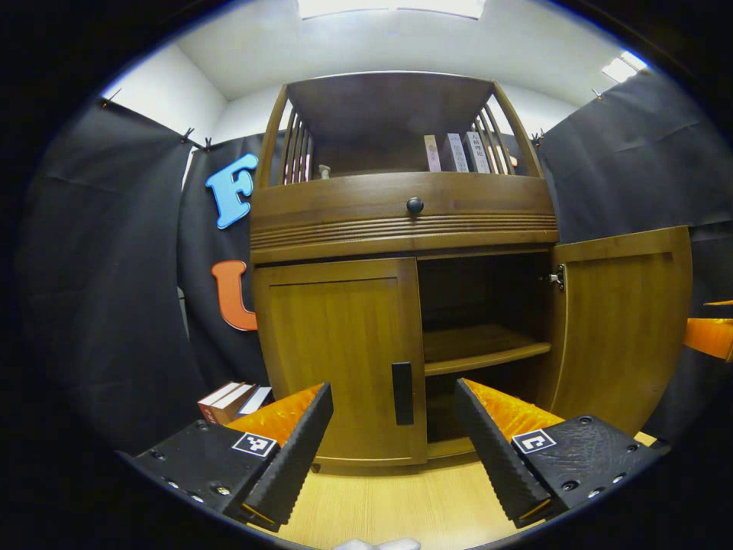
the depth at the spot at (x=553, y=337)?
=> about 35.2 cm
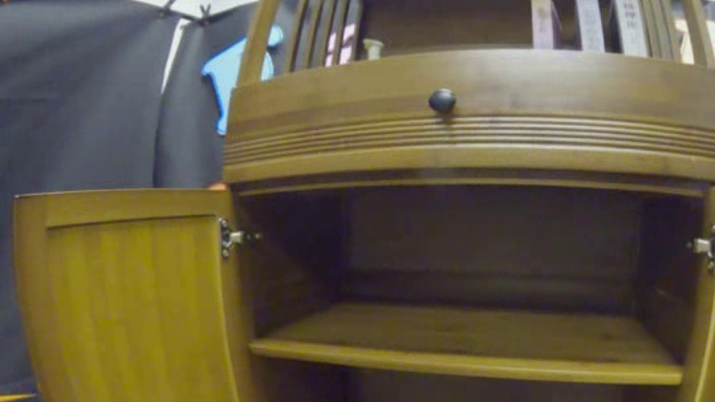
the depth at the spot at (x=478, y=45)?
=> about 81.9 cm
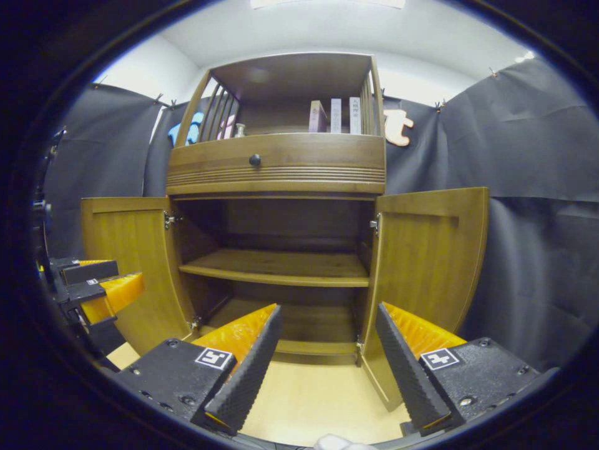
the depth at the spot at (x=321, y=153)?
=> about 40.9 cm
